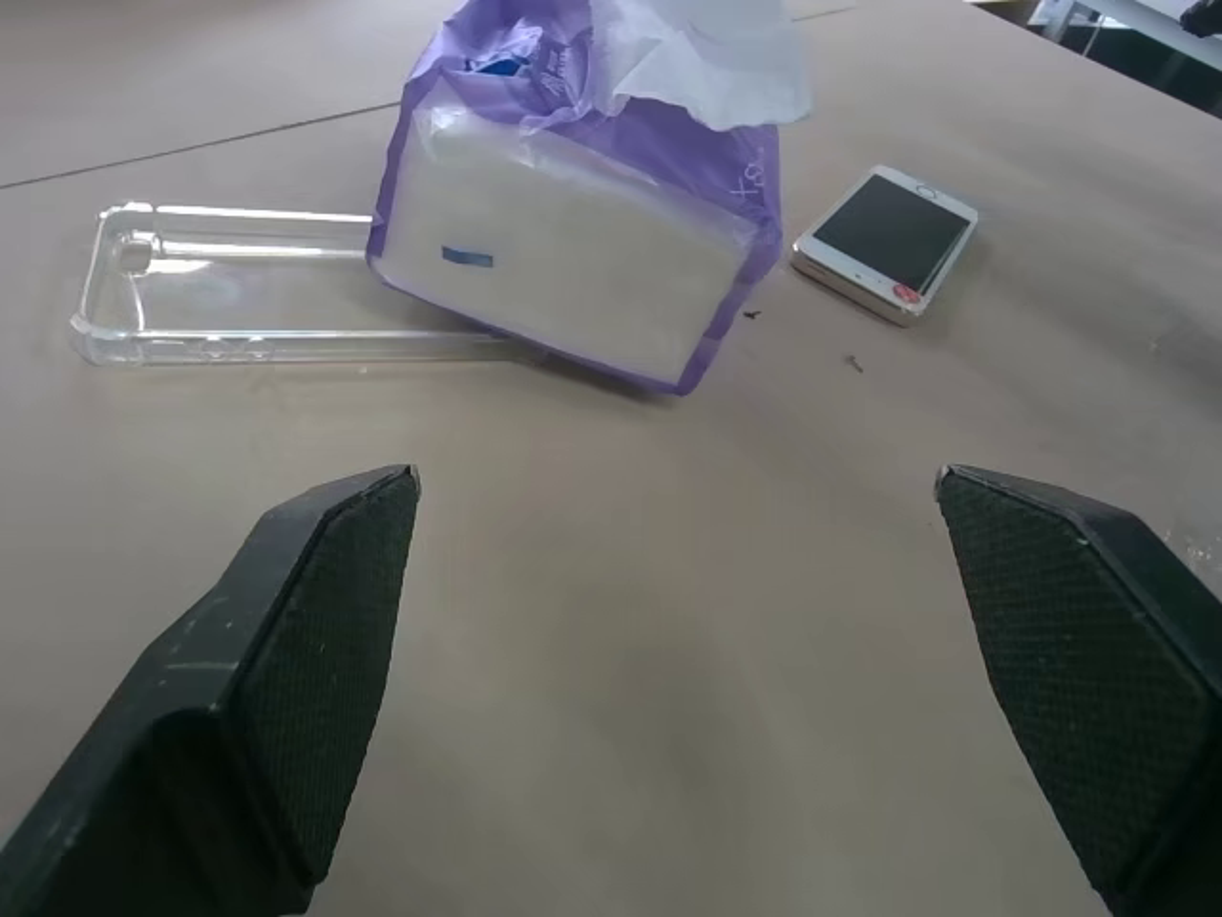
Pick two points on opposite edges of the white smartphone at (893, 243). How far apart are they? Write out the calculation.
Actual span ≈ 5.2 cm
Endpoints: (833, 210), (947, 273)
Span in pixels = sqrt((947 - 833)^2 + (273 - 210)^2) = 130 px
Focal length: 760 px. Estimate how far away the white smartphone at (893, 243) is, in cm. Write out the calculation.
Distance from the camera = focal length * actual span / span in pixels = 760 * 5.2 / 130 = 30.4 cm
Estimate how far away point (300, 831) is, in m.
0.064
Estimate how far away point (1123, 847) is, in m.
0.065
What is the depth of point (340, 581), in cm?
7.4
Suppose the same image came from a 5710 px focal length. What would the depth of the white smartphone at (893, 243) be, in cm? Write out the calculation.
Distance from the camera = focal length * actual span / span in pixels = 5710 * 5.2 / 130 = 228.4 cm
